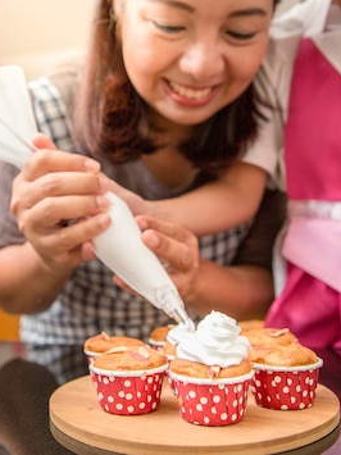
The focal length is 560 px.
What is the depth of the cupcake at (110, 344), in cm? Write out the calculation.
Opposite edges: (87, 362), (145, 344)
True span ~ 5.3 cm
Apparent span = sqrt((145 - 87)**2 + (362 - 344)**2) = 61 px
Depth = focal length * true span / apparent span = 560 * 5.3 / 61 = 48.7 cm
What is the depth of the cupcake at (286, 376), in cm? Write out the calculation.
Opposite edges: (251, 363), (322, 363)
True span ~ 5.2 cm
Apparent span = 322 - 251 = 71 px
Depth = focal length * true span / apparent span = 560 * 5.2 / 71 = 41.0 cm
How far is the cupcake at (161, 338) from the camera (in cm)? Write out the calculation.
Opposite edges: (169, 324), (157, 350)
True span ~ 2.8 cm
Apparent span = sqrt((169 - 157)**2 + (350 - 324)**2) = 29 px
Depth = focal length * true span / apparent span = 560 * 2.8 / 29 = 54.1 cm
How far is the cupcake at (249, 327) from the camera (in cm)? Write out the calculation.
Opposite edges: (240, 328), (263, 321)
True span ~ 2.4 cm
Apparent span = sqrt((263 - 240)**2 + (328 - 321)**2) = 24 px
Depth = focal length * true span / apparent span = 560 * 2.4 / 24 = 56.0 cm
